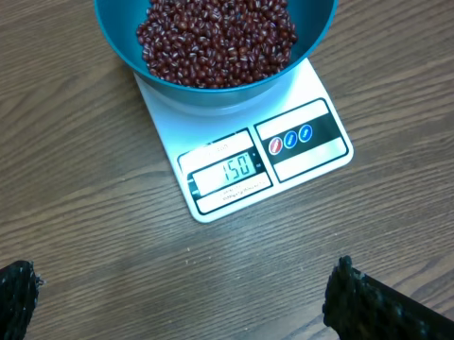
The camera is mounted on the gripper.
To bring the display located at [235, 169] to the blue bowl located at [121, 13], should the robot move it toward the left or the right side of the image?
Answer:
Left.
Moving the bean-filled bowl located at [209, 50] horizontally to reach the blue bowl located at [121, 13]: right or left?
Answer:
Left.
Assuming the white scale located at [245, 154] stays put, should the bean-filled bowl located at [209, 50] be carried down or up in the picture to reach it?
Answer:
Down.
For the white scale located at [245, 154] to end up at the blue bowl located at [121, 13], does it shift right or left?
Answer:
Left.
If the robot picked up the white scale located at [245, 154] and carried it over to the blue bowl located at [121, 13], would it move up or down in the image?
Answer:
Up.
